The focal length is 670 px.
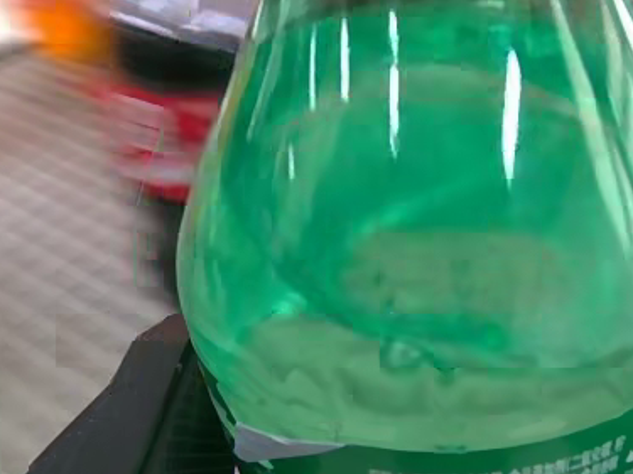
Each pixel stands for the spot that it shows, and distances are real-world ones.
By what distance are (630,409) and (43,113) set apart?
0.380 meters

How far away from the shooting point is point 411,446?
0.057m

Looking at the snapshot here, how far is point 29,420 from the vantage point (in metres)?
0.218

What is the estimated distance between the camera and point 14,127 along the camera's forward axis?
372mm

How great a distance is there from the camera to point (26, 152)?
35.2 centimetres

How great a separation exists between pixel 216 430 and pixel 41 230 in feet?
0.819

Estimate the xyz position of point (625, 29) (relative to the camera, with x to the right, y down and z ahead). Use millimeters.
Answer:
(31, -21, 65)

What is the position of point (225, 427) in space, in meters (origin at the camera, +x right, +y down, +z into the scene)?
(-0.010, 0.020, 0.071)

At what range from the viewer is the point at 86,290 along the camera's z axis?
0.268m

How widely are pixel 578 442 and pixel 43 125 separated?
1.205 feet

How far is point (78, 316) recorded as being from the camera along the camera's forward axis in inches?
10.11

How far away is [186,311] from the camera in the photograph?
2.70 inches

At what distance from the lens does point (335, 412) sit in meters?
0.059

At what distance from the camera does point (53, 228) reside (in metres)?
0.302

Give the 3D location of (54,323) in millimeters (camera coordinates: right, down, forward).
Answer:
(-97, 32, 255)
